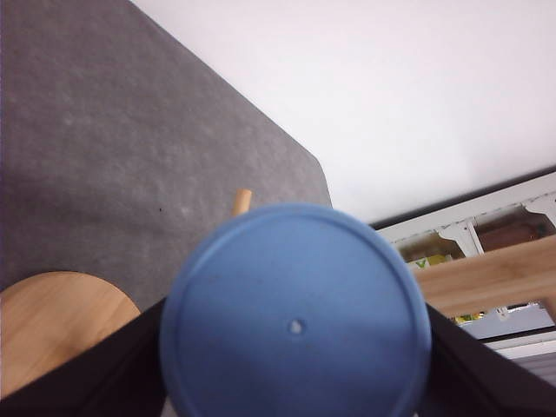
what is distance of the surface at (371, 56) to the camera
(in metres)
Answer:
0.686 metres.
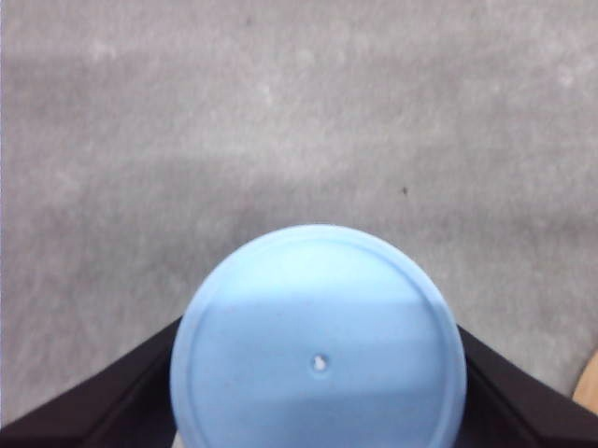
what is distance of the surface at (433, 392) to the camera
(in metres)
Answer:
0.084 metres.
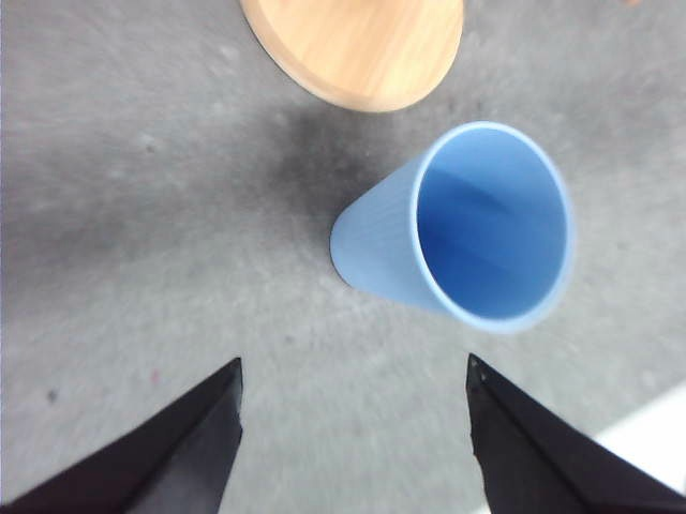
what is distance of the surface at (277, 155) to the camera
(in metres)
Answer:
0.275 metres.
